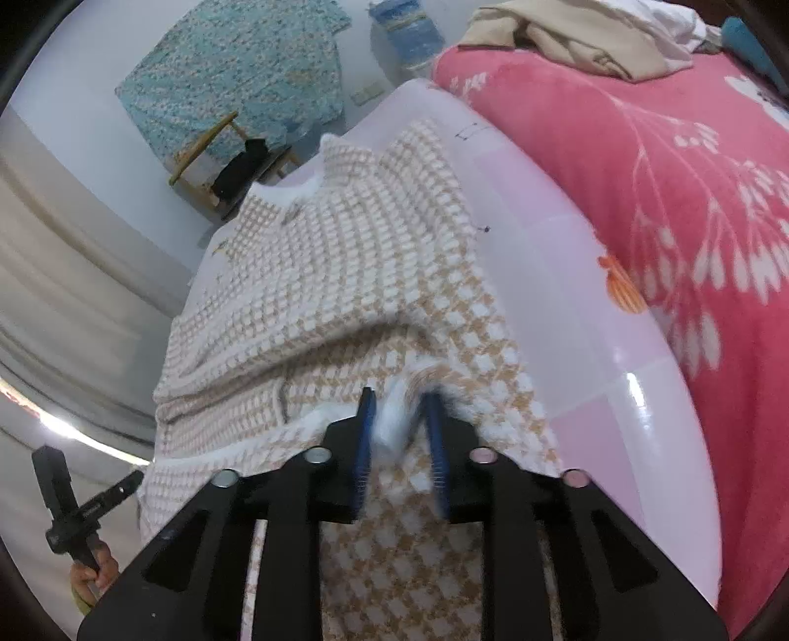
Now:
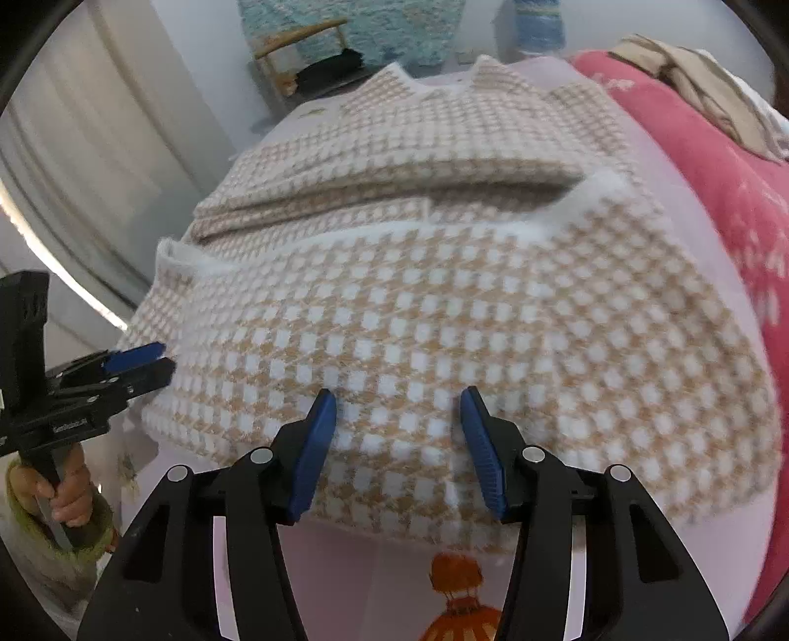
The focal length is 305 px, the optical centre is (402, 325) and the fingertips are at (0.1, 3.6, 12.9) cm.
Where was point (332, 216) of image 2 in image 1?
[232, 406]
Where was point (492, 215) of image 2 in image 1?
[333, 375]
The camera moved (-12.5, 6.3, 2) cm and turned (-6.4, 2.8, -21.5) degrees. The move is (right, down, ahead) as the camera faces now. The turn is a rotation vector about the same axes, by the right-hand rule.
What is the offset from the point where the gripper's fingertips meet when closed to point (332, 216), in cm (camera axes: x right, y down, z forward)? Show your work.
Match in image 1: (232, 406)
Lens distortion: too large to triangulate
Depth ≈ 21.1 cm
Right of the camera ≈ -5.2 cm
Down from the camera ≈ -8.0 cm
Offset = (right, down, depth) - fingertips = (-5.2, -8.0, 21.1) - (0.1, 3.6, 12.9) = (-5.3, -11.6, 8.2) cm
Between the fingers? no
